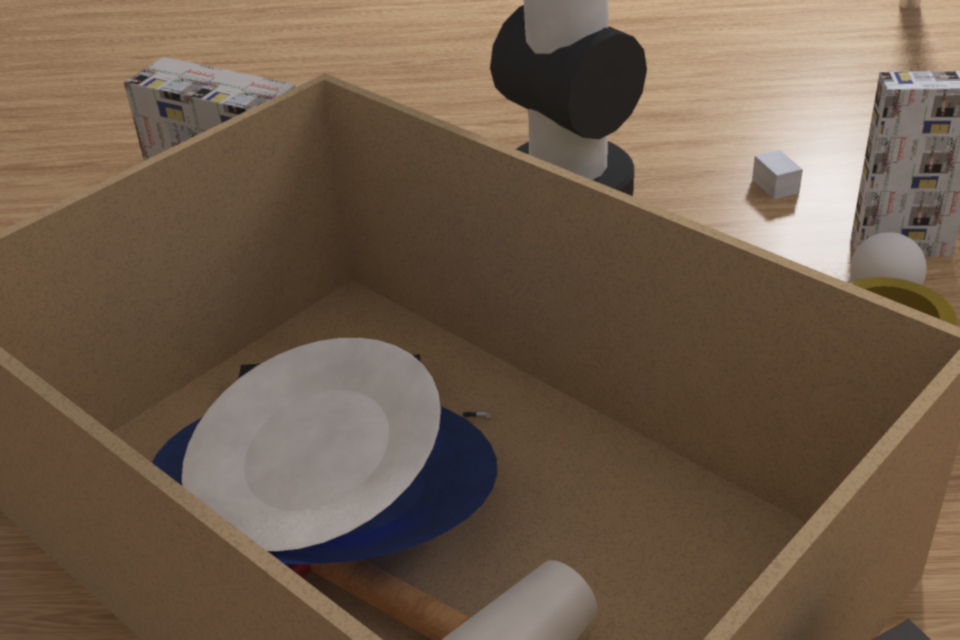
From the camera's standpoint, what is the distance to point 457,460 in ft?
2.960

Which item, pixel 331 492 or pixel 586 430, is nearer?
pixel 331 492

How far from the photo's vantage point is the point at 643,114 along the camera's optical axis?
1.410 m

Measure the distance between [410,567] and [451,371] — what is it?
224mm

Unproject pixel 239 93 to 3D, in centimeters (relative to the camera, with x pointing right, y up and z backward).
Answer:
(-21.3, 20.1, -104.2)

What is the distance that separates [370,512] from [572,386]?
283 millimetres

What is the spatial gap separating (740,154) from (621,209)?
0.516 meters

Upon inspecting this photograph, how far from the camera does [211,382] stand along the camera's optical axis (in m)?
1.050

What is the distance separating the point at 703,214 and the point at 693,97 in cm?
26.3

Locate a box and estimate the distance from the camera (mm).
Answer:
[912, 162], 1091 mm

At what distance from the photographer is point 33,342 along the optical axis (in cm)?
90.9

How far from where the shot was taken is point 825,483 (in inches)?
33.59

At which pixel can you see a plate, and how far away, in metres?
(314, 441), 0.851 metres

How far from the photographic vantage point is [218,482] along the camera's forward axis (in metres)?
0.836

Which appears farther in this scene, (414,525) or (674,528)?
(674,528)

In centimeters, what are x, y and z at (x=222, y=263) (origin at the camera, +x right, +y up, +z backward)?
(-22.4, 4.9, -102.5)

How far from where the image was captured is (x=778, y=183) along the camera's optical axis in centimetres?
123.7

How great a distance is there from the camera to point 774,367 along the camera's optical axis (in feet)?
2.727

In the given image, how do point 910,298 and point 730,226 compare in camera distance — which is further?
point 730,226
